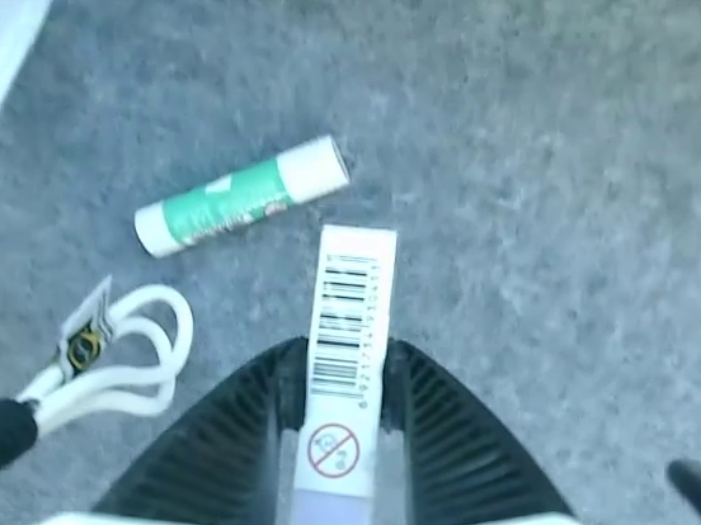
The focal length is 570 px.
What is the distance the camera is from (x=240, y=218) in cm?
21.6

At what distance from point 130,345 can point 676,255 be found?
0.223 m

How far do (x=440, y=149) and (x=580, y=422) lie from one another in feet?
0.411

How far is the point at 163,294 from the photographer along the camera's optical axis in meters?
0.237

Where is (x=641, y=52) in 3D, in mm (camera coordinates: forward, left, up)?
(208, -109, 79)

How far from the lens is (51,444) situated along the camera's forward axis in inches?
10.15

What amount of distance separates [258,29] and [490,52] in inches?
3.51

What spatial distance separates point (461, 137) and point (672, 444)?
0.152m

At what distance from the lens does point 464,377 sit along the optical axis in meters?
0.234

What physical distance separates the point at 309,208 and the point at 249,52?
64 millimetres

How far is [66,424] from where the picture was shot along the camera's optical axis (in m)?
0.255

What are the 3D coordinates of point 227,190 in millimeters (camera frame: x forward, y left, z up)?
(213, 45, 27)

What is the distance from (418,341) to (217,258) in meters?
0.088

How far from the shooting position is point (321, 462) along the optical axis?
0.125 meters

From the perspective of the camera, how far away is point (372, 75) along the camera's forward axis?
219 millimetres

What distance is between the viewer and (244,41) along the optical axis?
0.221 metres

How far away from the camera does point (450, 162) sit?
0.221m

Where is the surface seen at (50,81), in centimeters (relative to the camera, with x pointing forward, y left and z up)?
(22.9, 11.8, 7.1)
